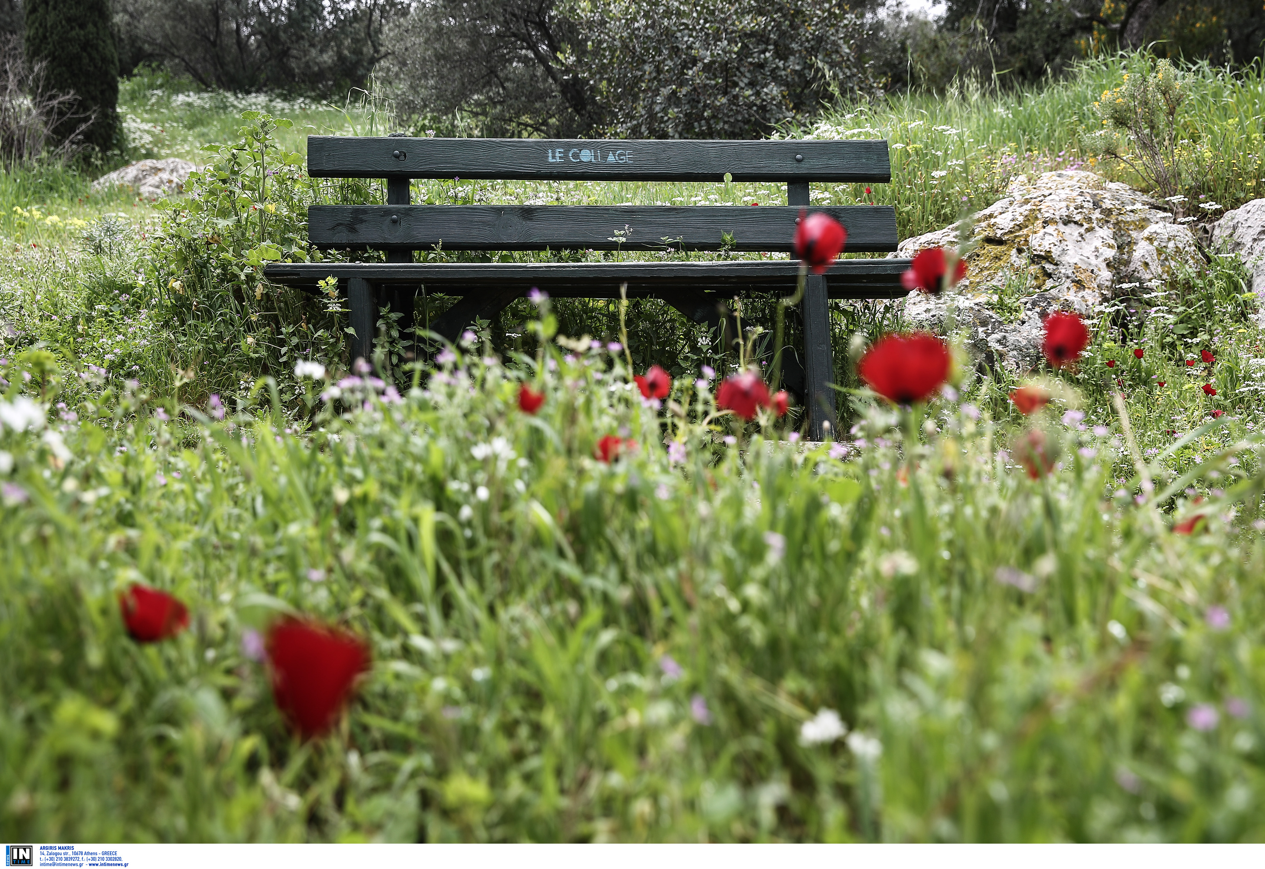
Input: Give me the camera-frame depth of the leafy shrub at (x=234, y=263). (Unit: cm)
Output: I'd estimate 296cm.
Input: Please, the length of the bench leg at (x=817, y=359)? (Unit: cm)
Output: I'd guess 42cm.
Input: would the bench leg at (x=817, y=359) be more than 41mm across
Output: yep
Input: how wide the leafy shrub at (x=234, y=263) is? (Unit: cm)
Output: That'd be about 56cm.
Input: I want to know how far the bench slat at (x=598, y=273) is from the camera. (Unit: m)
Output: I'd say 2.51m.
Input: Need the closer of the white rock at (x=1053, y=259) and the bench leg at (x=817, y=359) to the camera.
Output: The bench leg is closest.
